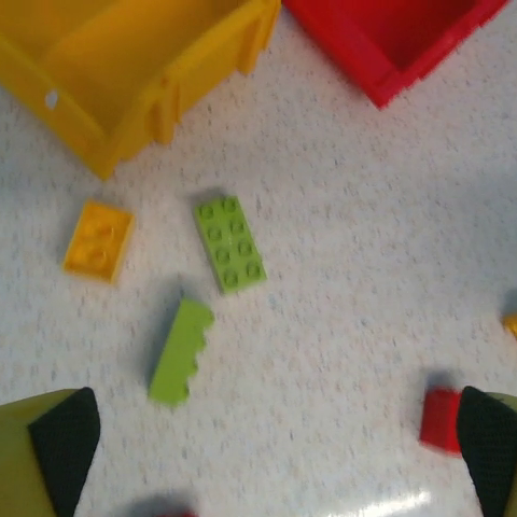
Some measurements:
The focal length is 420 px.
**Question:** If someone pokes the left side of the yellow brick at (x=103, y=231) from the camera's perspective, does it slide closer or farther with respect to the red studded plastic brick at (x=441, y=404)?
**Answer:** closer

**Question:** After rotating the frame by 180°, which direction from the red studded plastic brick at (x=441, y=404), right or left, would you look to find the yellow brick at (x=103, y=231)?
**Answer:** right

